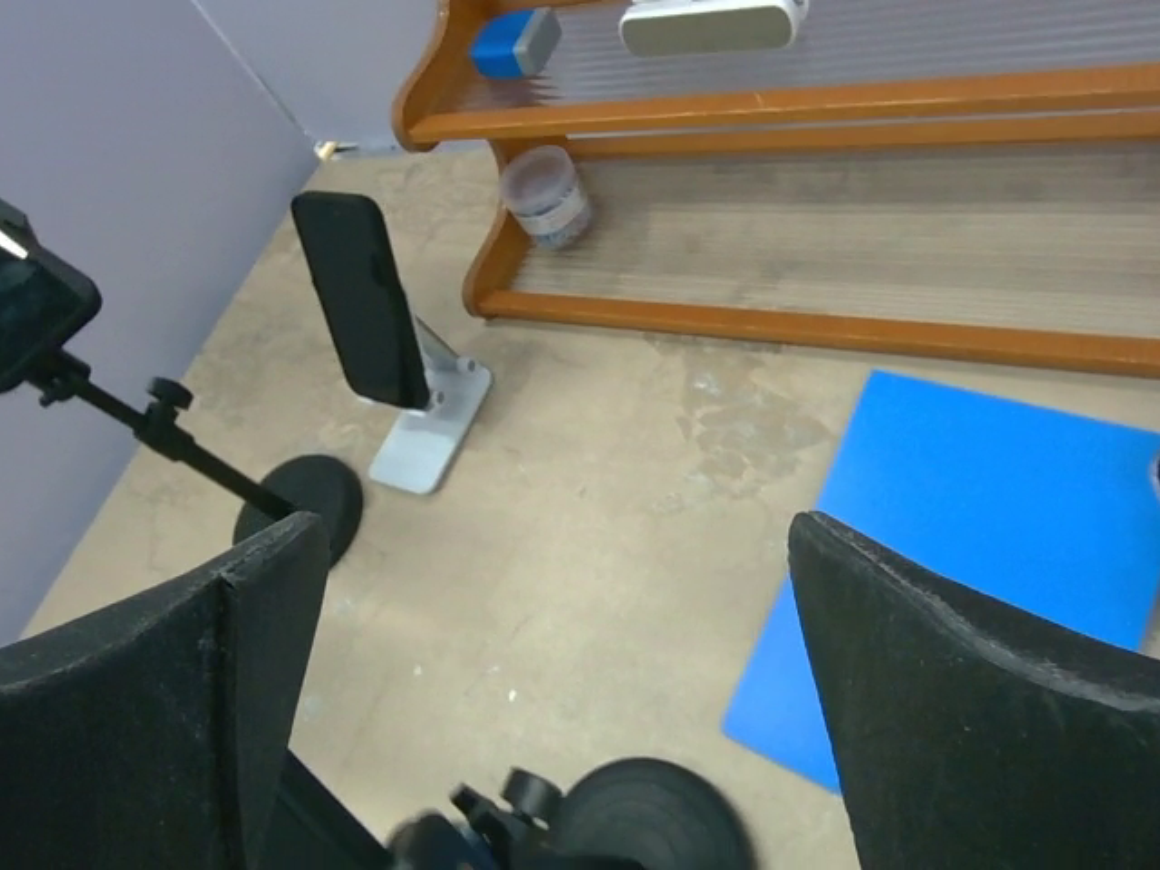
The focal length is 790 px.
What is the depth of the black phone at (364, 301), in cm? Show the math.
Physical size ≈ 14.9 cm
Edges: (330, 192), (397, 406)
Size in pixels = √((397 - 330)² + (406 - 192)²) = 224 px
Distance from the camera = focal length × physical size / size in pixels = 790 × 14.9 / 224 = 52.5 cm
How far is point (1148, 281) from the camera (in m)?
0.439
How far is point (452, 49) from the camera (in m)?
0.536
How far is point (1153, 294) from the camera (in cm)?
43.5
